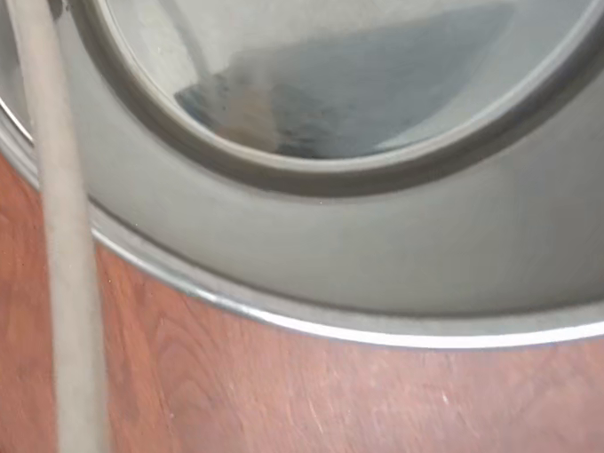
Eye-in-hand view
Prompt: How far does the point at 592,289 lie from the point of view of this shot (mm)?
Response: Estimated at 169 mm.

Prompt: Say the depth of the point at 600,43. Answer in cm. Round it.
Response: Around 30 cm.

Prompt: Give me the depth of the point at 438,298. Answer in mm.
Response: Around 175 mm.

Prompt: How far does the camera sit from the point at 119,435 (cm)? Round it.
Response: Approximately 34 cm.

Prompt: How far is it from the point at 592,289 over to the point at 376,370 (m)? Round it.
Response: The distance is about 0.18 m.

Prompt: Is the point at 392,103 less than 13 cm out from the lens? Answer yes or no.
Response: No

